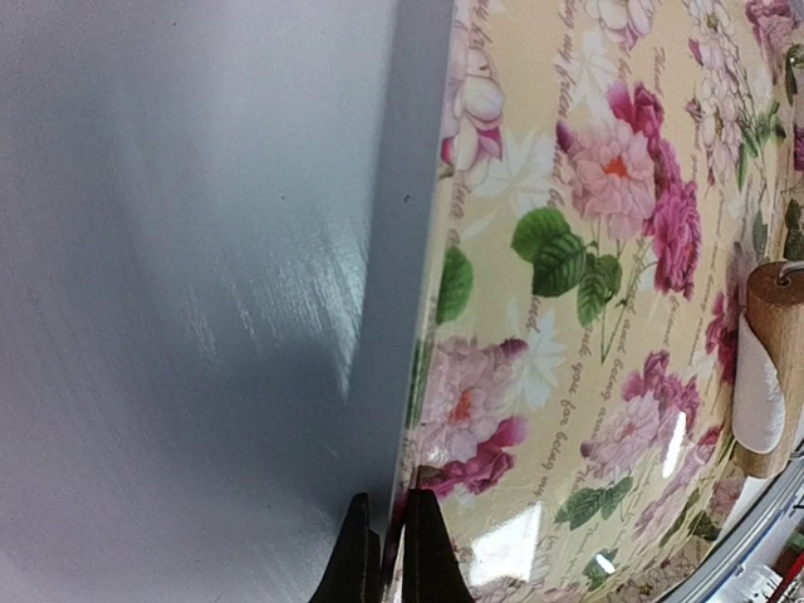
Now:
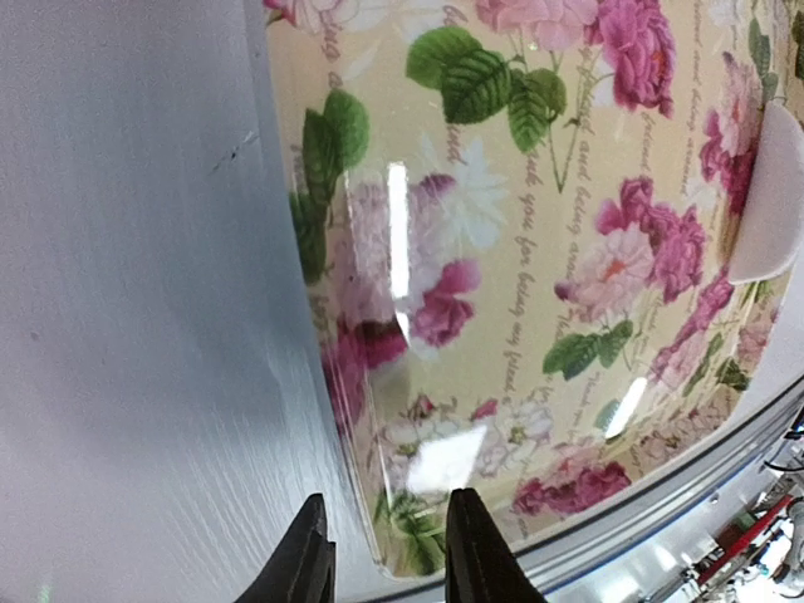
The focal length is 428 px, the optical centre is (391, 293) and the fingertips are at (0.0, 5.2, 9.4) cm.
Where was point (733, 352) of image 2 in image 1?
[706, 506]
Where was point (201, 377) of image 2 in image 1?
out of view
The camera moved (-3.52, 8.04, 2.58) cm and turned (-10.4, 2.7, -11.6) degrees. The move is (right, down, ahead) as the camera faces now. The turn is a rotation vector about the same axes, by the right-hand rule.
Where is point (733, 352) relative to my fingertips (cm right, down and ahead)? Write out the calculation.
In image 1: (706, 506)
Lens distortion: too large to triangulate
Depth ≈ 17.5 cm
Right of the camera ≈ 18.1 cm
Down from the camera ≈ 3.1 cm
Offset = (right, down, depth) - fingertips = (18.1, 3.1, 17.5) - (0.0, 5.2, 9.4) = (18.1, -2.1, 8.1) cm
Between the fingers? no
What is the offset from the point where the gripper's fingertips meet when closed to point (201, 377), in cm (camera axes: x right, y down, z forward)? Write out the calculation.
In image 1: out of view, so can't triangulate
Depth ≈ 9.4 cm
Right of the camera ≈ -4.5 cm
Down from the camera ≈ 2.0 cm
Offset = (right, down, depth) - fingertips = (-4.5, 2.0, 9.4) - (0.0, 5.2, 9.4) = (-4.5, -3.2, 0.0) cm
Between the fingers? no
